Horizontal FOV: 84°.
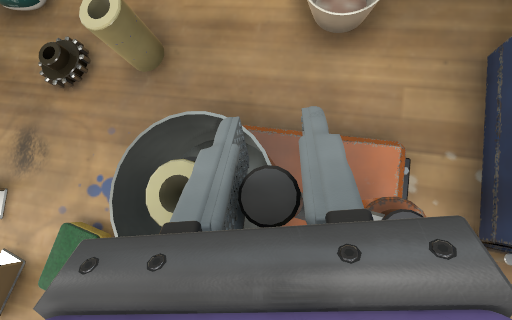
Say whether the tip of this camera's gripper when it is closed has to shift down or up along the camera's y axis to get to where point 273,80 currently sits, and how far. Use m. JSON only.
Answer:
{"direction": "up", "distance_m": 0.105}

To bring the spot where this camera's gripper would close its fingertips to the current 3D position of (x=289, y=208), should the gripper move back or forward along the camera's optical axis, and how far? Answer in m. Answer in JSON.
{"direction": "back", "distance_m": 0.049}

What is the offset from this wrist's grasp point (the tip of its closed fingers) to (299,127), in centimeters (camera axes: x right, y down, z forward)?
(5.2, -3.3, 25.0)

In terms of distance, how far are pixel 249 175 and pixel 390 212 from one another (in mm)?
96

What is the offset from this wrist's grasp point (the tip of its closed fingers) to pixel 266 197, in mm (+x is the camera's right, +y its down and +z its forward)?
(-6, 27, -47)

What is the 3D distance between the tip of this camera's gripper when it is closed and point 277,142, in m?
0.201

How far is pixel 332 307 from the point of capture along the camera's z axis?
0.052 meters

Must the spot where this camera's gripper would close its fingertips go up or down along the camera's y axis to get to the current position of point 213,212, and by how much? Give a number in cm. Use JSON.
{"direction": "down", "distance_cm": 3.0}

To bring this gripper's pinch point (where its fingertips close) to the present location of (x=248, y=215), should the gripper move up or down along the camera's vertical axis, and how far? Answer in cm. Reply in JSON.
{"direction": "down", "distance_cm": 3.4}

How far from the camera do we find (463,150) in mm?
360

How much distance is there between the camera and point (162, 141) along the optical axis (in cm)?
30.7

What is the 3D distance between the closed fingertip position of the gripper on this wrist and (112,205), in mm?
194

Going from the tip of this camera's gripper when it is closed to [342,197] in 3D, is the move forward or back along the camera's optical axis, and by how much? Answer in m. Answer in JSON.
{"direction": "back", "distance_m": 0.067}

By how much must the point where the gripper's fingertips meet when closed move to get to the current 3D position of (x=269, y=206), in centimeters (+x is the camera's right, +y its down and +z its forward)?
(-0.5, 3.1, -4.8)

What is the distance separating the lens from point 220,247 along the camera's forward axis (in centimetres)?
6.6

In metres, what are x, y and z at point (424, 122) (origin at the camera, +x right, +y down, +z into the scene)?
(0.222, -0.049, 0.374)

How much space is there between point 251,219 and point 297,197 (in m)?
0.019

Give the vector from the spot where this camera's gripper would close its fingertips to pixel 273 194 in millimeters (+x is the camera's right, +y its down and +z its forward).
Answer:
(-3, 26, -47)

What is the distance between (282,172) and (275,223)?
1.9 centimetres

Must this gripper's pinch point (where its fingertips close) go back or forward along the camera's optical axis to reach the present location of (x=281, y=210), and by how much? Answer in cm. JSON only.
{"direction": "back", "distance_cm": 4.9}
